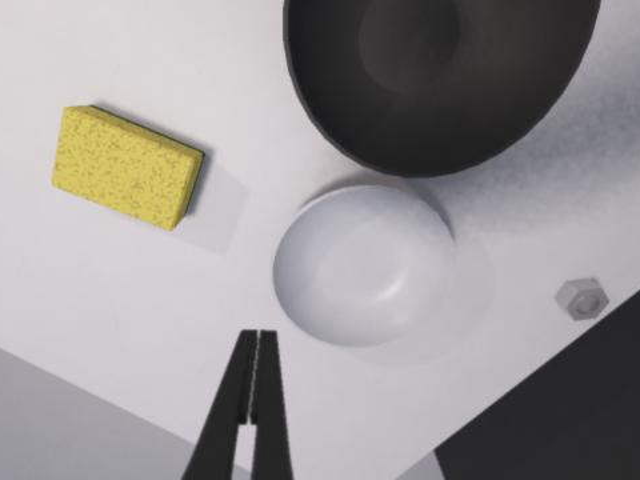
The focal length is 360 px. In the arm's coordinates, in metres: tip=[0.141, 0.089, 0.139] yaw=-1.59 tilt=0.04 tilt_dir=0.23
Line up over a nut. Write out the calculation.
Nut: pixel (586, 304)
Going straight down, the gripper lands at: (281, 187)
Gap right in the image ≈ 0.277 m
Gap up in the image ≈ -0.104 m
Image right, in the arm's axes = (cos(yaw), sin(yaw)) = (cos(-1.59), sin(-1.59)) = (-0.019, -1.000)
Image up, in the arm's axes = (-sin(yaw), cos(yaw)) = (1.000, -0.019)
Move = gap right × image right + gap up × image up = 0.277 × (-0.019, -1.000) + (-0.104) × (1.000, -0.019) = (-0.109, -0.275) m
Target = tip + move = (0.141, 0.089) + (-0.109, -0.275) = (0.032, -0.186) m
Length of the move = √((-0.109)² + (-0.275)²) = 0.296 m
Lined up before moving (within 0.02 m)? 0.296 ≥ 0.02, so no
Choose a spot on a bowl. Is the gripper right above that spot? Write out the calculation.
Bowl: pixel (362, 267)
Going straight down, the gripper lands at: (281, 187)
Gap right in the image ≈ 0.071 m
Gap up in the image ≈ -0.071 m
Image right, in the arm's axes = (cos(yaw), sin(yaw)) = (cos(-1.59), sin(-1.59)) = (-0.019, -1.000)
Image up, in the arm's axes = (-sin(yaw), cos(yaw)) = (1.000, -0.019)
Move = gap right × image right + gap up × image up = 0.071 × (-0.019, -1.000) + (-0.071) × (1.000, -0.019) = (-0.072, -0.070) m
Target = tip + move = (0.141, 0.089) + (-0.072, -0.070) = (0.069, 0.019) m
Length of the move = √((-0.072)² + (-0.070)²) = 0.100 m
Lined up (within 0.02 m)? 0.100 ≥ 0.02, so no
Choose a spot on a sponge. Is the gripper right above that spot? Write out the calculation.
Sponge: pixel (124, 166)
Going straight down, the gripper lands at: (281, 187)
Gap right in the image ≈ -0.111 m
Gap up in the image ≈ 0.023 m
Image right, in the arm's axes = (cos(yaw), sin(yaw)) = (cos(-1.59), sin(-1.59)) = (-0.019, -1.000)
Image up, in the arm's axes = (-sin(yaw), cos(yaw)) = (1.000, -0.019)
Move = gap right × image right + gap up × image up = -0.111 × (-0.019, -1.000) + 0.023 × (1.000, -0.019) = (0.025, 0.111) m
Target = tip + move = (0.141, 0.089) + (0.025, 0.111) = (0.166, 0.200) m
Length of the move = √(0.025² + 0.111²) = 0.114 m
Lined up (within 0.02 m)? 0.114 ≥ 0.02, so no
